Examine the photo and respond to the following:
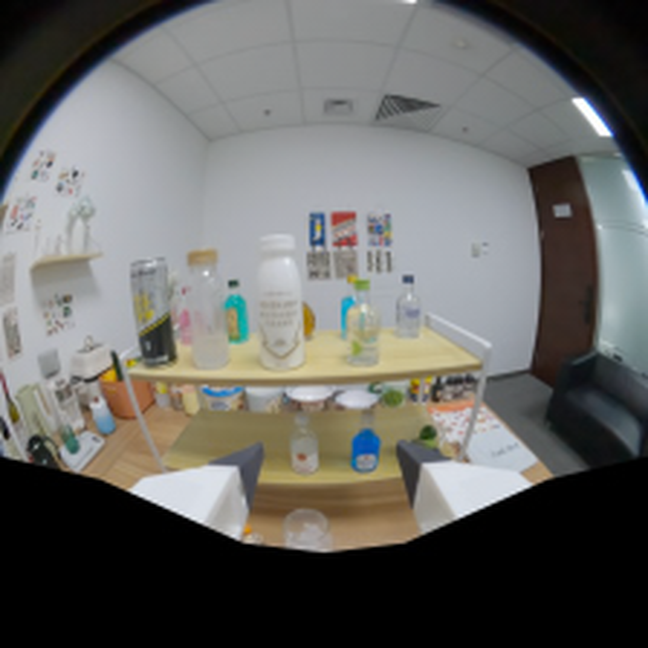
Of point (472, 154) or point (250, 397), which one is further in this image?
point (472, 154)

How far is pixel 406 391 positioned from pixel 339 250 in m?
1.494

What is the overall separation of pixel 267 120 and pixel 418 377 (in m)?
2.348

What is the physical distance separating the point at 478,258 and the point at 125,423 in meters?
2.746

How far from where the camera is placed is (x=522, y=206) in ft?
6.172

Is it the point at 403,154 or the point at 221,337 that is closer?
the point at 221,337

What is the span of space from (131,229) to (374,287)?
184.3cm

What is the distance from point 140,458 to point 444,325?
0.784 metres

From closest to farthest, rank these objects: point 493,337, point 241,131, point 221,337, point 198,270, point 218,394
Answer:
point 198,270 < point 221,337 < point 218,394 < point 241,131 < point 493,337

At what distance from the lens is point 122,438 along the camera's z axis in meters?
0.530

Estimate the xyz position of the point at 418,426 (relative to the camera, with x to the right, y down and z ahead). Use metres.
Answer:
(0.172, 0.186, 0.417)

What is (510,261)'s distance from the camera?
2.021 meters

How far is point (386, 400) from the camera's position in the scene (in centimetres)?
75.5

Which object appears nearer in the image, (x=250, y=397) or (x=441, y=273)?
(x=250, y=397)

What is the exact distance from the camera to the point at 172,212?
1423 mm

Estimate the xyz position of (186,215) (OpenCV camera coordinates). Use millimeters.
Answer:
(-1079, -867, 1633)

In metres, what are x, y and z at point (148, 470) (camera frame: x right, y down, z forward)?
(-0.442, 0.365, 0.437)

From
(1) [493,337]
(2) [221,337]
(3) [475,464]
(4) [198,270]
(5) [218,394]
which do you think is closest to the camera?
(4) [198,270]

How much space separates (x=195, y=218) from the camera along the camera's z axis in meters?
1.781

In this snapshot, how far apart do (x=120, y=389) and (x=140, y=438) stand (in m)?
0.176

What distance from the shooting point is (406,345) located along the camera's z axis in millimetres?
350

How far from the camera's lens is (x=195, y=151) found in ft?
5.081

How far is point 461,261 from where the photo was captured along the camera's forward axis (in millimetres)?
2027
